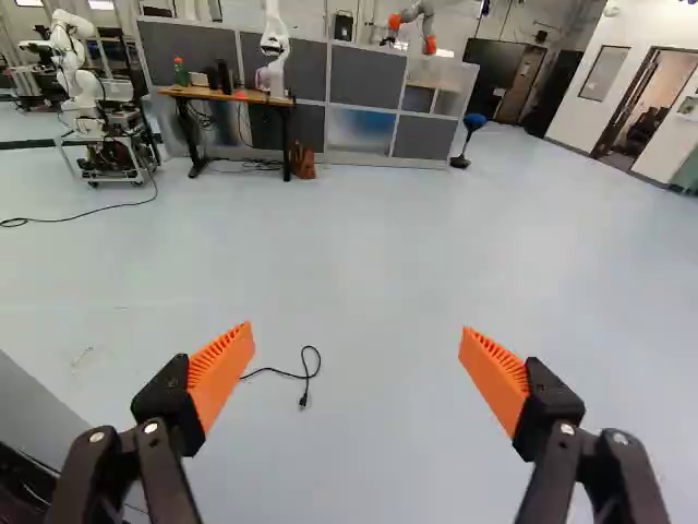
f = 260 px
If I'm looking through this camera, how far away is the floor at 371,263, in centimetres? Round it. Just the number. 183
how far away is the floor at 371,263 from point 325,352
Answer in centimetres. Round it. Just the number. 77
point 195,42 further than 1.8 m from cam yes
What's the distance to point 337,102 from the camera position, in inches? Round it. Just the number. 115
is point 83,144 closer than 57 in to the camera no
